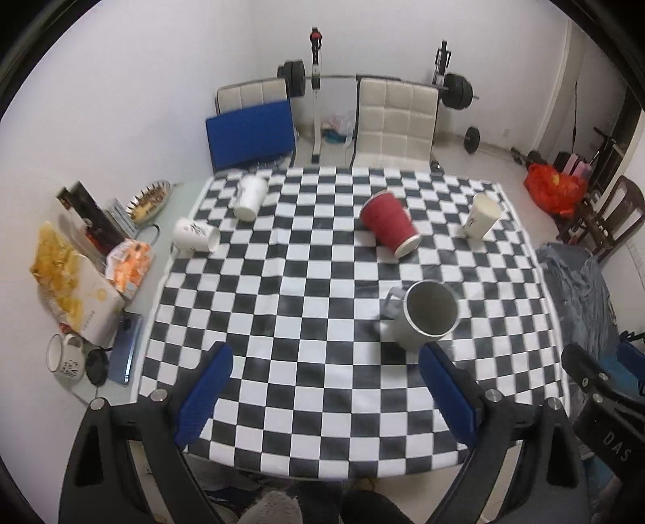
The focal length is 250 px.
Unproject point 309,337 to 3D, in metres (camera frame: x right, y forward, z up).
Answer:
(-0.024, 0.396, -0.105)

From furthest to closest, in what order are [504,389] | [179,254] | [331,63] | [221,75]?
1. [331,63]
2. [221,75]
3. [179,254]
4. [504,389]

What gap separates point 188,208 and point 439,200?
662mm

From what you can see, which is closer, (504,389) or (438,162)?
(504,389)

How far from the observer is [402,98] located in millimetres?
920

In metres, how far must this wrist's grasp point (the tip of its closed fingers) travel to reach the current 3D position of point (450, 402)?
0.074

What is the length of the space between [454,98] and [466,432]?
2147mm

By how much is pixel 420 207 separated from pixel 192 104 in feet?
3.531

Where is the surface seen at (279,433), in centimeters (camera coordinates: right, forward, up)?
(-6.8, 31.3, -24.2)

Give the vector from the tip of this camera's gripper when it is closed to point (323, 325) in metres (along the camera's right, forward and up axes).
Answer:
(-0.001, 0.275, -0.052)

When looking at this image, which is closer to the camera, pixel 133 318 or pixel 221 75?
pixel 133 318

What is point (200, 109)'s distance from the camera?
0.895 meters

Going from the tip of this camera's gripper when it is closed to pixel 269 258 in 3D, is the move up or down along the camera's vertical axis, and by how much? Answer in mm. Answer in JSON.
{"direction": "up", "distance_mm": 64}

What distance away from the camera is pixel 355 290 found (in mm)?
439

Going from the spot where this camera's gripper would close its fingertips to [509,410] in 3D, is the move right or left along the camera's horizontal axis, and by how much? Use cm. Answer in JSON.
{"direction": "right", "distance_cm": 6.4}

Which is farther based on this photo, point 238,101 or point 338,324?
point 238,101

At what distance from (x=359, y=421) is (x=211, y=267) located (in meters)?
0.400

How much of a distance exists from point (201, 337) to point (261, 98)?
1.209 metres

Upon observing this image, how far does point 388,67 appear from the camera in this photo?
150.2 cm

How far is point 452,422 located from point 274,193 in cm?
59.8

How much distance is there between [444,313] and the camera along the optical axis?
333mm

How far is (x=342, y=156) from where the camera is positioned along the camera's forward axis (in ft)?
6.221

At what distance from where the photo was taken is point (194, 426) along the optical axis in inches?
2.77

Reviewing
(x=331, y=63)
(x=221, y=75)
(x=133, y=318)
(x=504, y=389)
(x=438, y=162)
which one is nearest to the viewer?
(x=504, y=389)

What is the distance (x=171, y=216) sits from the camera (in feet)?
1.897

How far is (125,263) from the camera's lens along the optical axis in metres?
0.429

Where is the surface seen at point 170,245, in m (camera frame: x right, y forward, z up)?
(-0.377, 0.521, 0.068)
